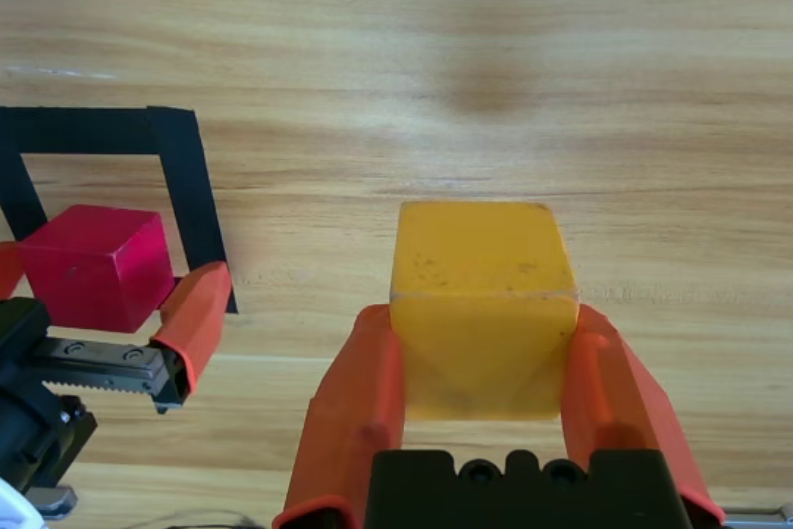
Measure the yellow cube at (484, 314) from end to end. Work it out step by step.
Actual size ≈ 5.5 cm
Endpoints: (484, 203), (484, 418)
Size in the image = 418 - 203 = 215 px
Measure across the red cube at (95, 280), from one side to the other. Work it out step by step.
Actual size ≈ 5.4 cm
Endpoints: (91, 327), (102, 207)
Size in the image = √((102 - 91)² + (327 - 207)²) = 121 px
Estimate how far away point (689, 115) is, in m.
0.230
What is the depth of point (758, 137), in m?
0.234
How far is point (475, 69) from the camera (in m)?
0.224
